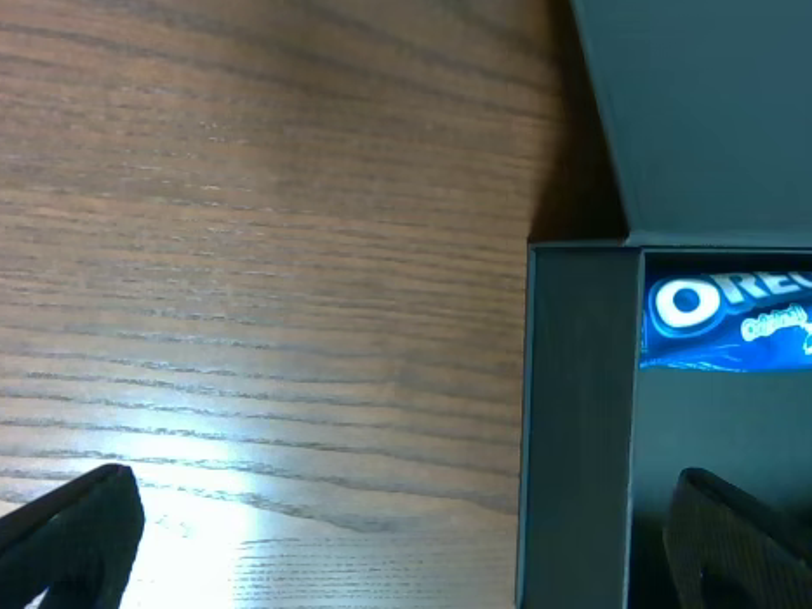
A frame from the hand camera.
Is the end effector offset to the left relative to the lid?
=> Yes.
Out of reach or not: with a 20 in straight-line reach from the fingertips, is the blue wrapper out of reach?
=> No.
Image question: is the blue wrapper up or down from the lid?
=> Down.
